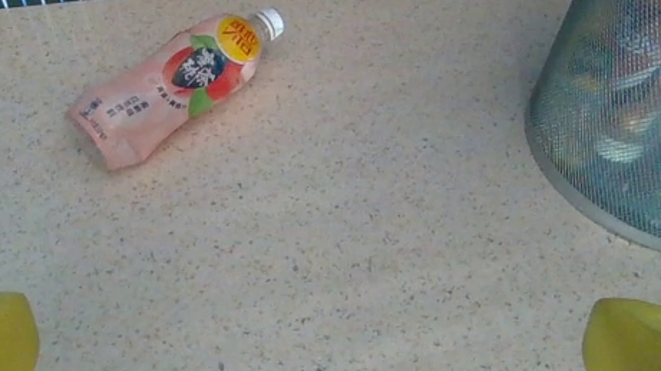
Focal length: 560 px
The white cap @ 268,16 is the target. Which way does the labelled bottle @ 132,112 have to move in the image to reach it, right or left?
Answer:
right
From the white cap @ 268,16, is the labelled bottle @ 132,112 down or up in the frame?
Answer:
down
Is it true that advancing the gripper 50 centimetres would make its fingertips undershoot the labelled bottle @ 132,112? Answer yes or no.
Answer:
no
